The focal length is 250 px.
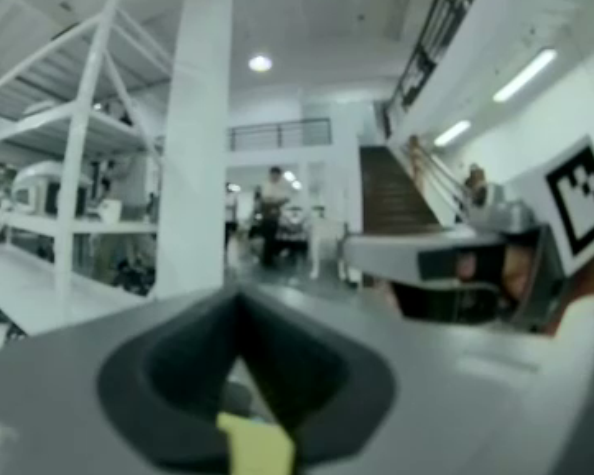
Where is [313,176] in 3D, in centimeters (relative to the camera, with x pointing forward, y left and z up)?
(650.3, -46.5, 157.1)

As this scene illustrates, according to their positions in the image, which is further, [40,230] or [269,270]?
[269,270]

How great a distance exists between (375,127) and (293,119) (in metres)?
2.328

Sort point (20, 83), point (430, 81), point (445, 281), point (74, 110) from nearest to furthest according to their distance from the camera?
point (445, 281) → point (74, 110) → point (20, 83) → point (430, 81)

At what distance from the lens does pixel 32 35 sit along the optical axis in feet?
3.393

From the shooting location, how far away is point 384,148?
575.1 cm

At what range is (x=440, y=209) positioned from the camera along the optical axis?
467.5cm

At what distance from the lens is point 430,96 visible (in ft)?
11.073

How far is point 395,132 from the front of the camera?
5.336 meters

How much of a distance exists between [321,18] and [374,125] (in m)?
3.199

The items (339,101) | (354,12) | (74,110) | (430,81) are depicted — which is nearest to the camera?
(74,110)

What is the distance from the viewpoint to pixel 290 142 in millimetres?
6584

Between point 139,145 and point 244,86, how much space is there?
6460 millimetres

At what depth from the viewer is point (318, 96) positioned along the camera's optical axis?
639.1 centimetres

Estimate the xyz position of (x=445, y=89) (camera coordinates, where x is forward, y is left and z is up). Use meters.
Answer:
(2.923, -2.157, 1.851)

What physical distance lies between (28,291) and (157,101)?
5.629 m

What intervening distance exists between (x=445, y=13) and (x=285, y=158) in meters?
4.678

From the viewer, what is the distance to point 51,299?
85.5 centimetres

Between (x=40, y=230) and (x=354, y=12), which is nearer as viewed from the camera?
(x=40, y=230)

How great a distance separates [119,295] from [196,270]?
56.7cm

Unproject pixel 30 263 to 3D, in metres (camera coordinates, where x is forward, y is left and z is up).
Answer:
(1.178, 1.817, -0.339)

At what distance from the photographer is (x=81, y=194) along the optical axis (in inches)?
34.50

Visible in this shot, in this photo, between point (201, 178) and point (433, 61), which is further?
point (433, 61)
